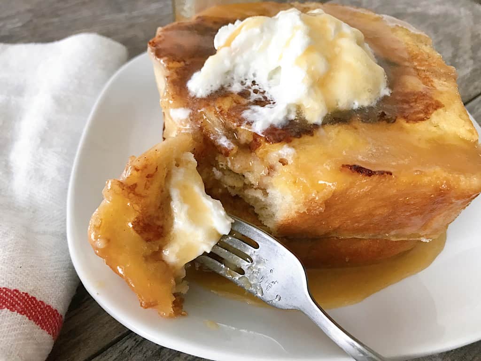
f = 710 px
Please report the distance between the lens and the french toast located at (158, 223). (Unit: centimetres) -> 23.7
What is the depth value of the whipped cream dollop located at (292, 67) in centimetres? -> 24.3
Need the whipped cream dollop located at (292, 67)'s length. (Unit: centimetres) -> 6.6
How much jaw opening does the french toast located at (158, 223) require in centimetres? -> 4.5
